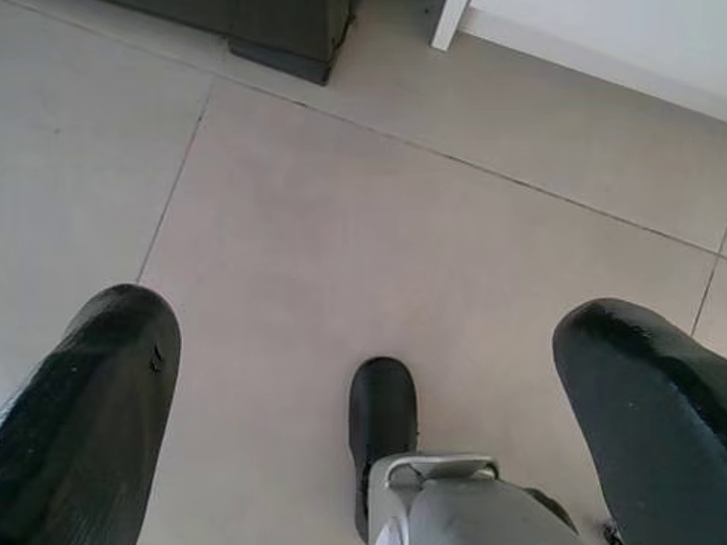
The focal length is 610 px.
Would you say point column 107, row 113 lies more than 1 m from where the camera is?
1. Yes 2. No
2.
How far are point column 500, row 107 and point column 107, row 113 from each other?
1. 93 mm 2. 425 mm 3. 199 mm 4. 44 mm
2.
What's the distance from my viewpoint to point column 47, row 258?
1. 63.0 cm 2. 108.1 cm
1.
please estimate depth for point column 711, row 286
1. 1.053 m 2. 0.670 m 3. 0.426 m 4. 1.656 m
2.
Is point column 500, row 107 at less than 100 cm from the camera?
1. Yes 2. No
1.
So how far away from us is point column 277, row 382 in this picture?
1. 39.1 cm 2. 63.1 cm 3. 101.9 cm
2.
